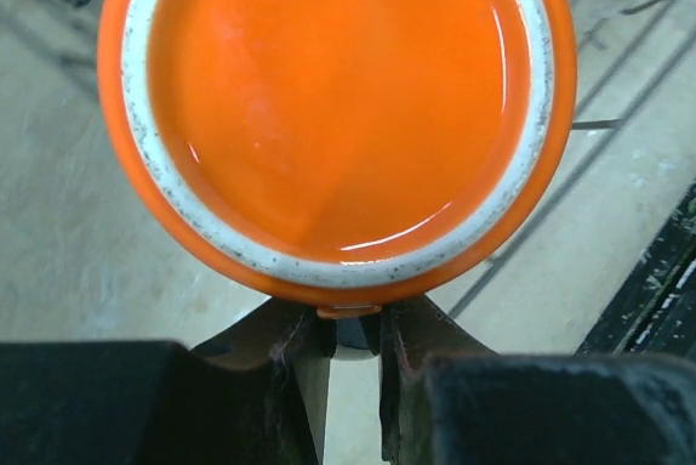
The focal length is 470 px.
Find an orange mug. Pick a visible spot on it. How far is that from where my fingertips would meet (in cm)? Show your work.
Where the fingertips would meet: pixel (358, 257), depth ≈ 14.8 cm
Orange mug: pixel (336, 61), depth ≈ 8.0 cm
Forward = object depth − fingertip depth = 8.0 − 14.8 = -6.8 cm
Right of the fingertips ≈ 0.0 cm
Down from the fingertips ≈ -4.5 cm
Total distance = √(forward² + right² + down²) = √((-6.8)² + 0.0² + (-4.5)²) = 8.2 cm
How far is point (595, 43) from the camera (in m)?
0.384
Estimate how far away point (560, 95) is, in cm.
7.9
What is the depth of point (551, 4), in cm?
7.6
